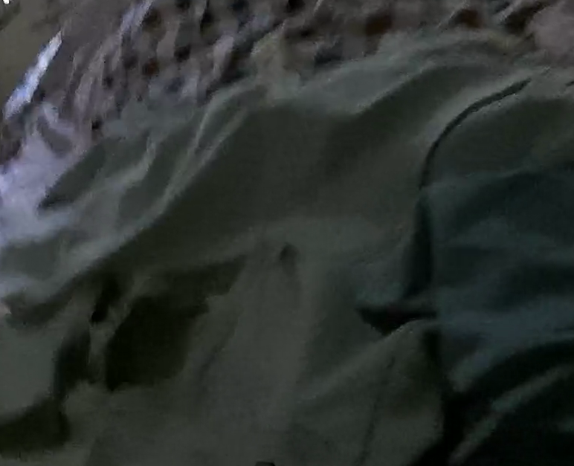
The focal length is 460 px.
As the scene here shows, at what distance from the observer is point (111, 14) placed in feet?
2.167

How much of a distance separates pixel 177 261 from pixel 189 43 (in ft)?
1.148

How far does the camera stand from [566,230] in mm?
147

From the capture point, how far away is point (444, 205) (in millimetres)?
193

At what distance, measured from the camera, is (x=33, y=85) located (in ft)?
2.528

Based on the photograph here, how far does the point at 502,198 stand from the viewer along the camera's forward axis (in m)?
0.169

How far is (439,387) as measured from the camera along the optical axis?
0.151 metres

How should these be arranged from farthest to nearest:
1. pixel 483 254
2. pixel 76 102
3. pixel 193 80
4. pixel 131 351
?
pixel 76 102, pixel 193 80, pixel 131 351, pixel 483 254

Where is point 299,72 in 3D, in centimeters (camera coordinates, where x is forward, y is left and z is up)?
(35.4, -0.5, 13.0)

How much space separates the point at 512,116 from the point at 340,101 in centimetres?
11.9

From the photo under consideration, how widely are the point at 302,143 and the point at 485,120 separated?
123 mm

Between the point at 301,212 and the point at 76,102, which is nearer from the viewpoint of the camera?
the point at 301,212

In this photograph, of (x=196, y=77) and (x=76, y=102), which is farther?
(x=76, y=102)

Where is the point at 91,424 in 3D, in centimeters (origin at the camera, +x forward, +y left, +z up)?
(25.7, 13.1, -11.2)

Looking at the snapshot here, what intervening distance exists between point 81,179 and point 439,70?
40.1 cm

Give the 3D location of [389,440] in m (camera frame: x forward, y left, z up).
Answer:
(0.134, -0.032, -0.066)

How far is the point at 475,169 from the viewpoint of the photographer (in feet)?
0.713

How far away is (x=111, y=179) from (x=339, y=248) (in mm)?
280

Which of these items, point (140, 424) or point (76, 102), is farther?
point (76, 102)

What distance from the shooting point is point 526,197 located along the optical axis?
0.533 feet

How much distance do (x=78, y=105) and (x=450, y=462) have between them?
709 mm

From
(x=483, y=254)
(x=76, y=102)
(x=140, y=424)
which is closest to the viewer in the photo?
(x=483, y=254)

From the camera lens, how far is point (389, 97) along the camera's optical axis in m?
0.271
